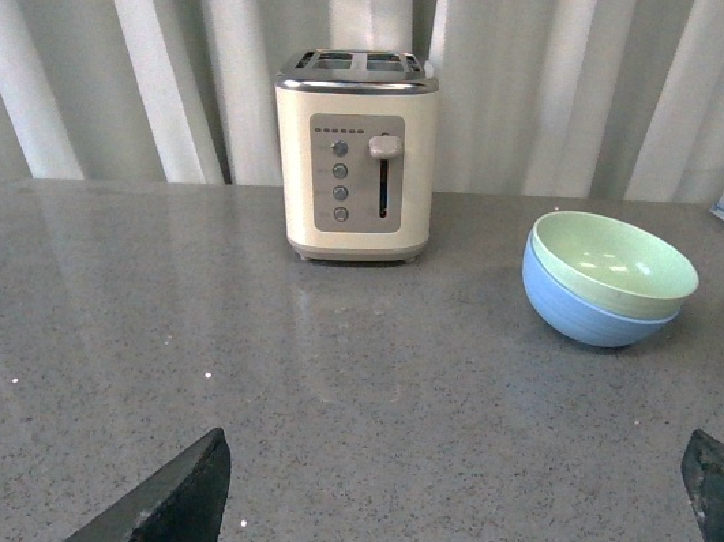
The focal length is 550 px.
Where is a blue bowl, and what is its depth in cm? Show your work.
Location: (578, 319)
Edges: (523, 273), (647, 335)
Size in the image = √((647 - 523)² + (335 - 273)²) = 139 px
Physical size ≈ 11.1 cm
Distance from the camera = focal length × physical size / size in the image = 550 × 11.1 / 139 = 43.9 cm
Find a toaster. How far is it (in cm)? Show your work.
Location: (356, 109)
Edges: (281, 152), (432, 158)
Size in the image = √((432 - 281)² + (158 - 152)²) = 151 px
Physical size ≈ 14.3 cm
Distance from the camera = focal length × physical size / size in the image = 550 × 14.3 / 151 = 52.1 cm
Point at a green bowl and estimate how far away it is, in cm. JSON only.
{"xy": [601, 258], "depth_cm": 51.0}
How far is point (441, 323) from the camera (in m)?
0.489
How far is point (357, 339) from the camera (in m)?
0.461
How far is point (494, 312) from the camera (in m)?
0.507
